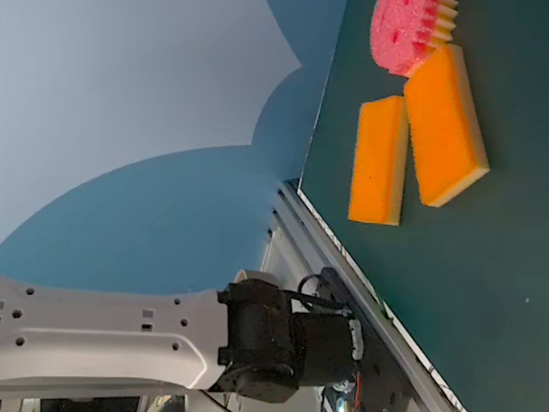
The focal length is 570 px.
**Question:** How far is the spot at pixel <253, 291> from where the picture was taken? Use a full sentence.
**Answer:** The spot at pixel <253, 291> appears at a camera distance of 0.531 m.

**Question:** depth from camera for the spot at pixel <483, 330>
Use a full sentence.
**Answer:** The spot at pixel <483, 330> is at a depth of 0.424 m.

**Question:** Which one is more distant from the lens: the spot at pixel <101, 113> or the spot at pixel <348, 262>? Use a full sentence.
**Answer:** Between the spot at pixel <101, 113> and the spot at pixel <348, 262>, the object deeper in the scene is the spot at pixel <101, 113>.

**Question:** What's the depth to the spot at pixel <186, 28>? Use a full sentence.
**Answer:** Relative to the camera, the spot at pixel <186, 28> sits at a depth of 0.751 m.

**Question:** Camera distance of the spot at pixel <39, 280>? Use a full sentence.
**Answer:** The distance from the camera to the spot at pixel <39, 280> comes out to 0.838 m.

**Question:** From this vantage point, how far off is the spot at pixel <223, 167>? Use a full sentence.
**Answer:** Looking through the camera, the spot at pixel <223, 167> is about 0.842 m away.

